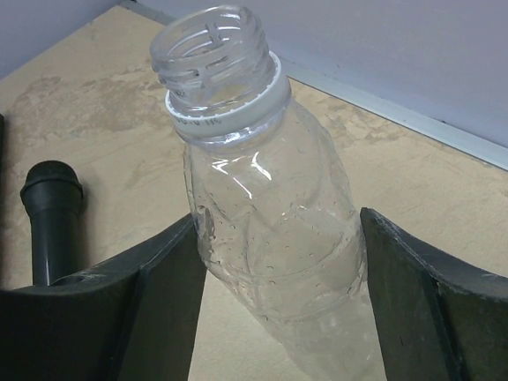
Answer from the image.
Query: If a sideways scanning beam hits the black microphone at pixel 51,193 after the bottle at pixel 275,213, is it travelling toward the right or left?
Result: left
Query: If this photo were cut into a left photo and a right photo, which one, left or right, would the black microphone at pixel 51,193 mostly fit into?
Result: left
